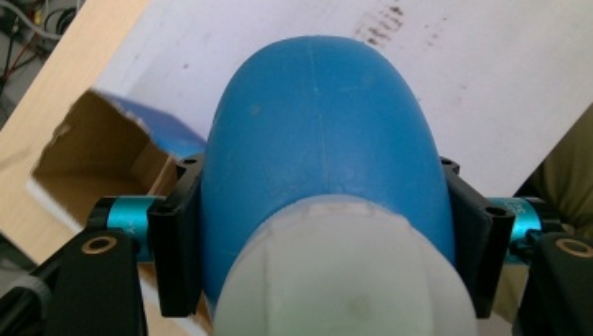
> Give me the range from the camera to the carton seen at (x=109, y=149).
That's 38.5 centimeters.
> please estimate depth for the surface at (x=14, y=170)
Around 49.2 centimeters.
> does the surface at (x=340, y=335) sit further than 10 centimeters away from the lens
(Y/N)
N
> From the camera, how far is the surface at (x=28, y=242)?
48.8 centimeters from the camera.
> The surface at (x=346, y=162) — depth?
Maybe 8.2 centimeters.
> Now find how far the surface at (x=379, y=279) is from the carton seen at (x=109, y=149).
It's about 39.6 centimeters.
